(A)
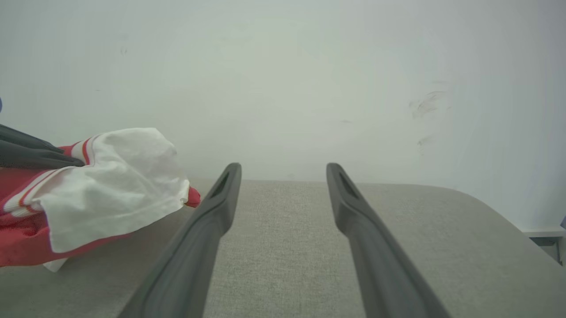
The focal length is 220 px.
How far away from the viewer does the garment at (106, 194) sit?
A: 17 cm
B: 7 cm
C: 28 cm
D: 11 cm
A: 17 cm
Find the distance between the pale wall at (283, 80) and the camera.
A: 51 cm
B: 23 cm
A: 51 cm
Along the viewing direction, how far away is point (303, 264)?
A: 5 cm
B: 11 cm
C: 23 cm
C: 23 cm
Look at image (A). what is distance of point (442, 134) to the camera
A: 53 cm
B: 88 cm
A: 53 cm
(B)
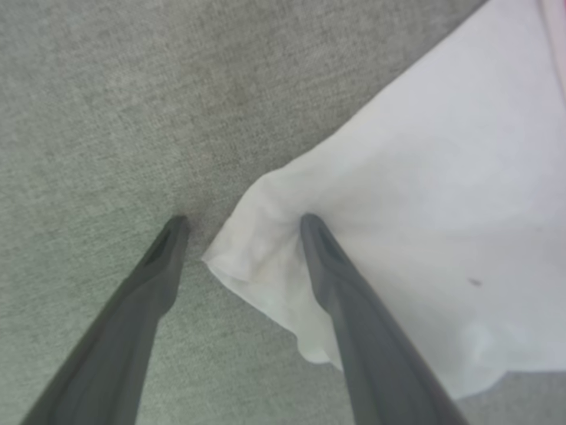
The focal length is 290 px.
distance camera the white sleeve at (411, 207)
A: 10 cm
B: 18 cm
A: 10 cm
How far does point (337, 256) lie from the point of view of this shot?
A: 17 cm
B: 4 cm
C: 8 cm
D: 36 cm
C: 8 cm
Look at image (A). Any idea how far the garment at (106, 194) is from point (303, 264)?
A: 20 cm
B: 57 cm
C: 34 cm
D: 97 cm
A: 20 cm
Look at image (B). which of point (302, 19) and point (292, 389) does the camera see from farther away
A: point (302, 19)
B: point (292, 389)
B: point (292, 389)
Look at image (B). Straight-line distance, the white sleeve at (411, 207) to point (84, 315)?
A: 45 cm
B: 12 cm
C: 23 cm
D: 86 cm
B: 12 cm
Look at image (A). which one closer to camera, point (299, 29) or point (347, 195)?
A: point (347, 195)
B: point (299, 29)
A: point (347, 195)
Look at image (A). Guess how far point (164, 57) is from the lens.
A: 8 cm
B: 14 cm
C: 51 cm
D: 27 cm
C: 51 cm
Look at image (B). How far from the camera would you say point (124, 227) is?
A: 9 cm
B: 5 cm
A: 9 cm
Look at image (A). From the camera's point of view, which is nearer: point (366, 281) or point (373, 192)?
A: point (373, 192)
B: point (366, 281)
B: point (366, 281)
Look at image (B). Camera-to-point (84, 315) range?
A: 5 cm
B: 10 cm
B: 10 cm
